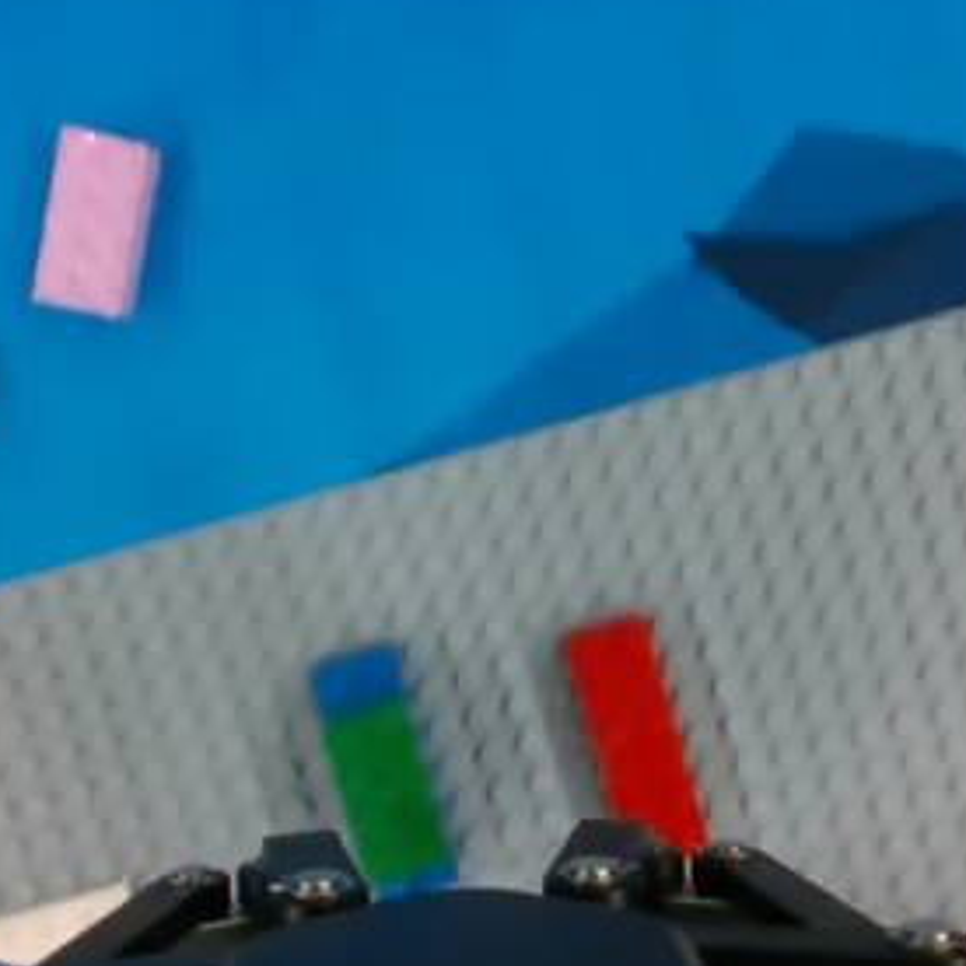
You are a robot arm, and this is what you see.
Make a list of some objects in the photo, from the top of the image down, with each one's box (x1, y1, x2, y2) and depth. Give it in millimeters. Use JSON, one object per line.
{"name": "light pink lego brick", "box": [32, 126, 161, 318], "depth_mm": 291}
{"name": "red lego brick", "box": [564, 616, 707, 850], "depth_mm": 304}
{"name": "blue lego brick", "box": [308, 644, 406, 721], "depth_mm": 304}
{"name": "green lego brick", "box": [326, 704, 452, 886], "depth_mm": 298}

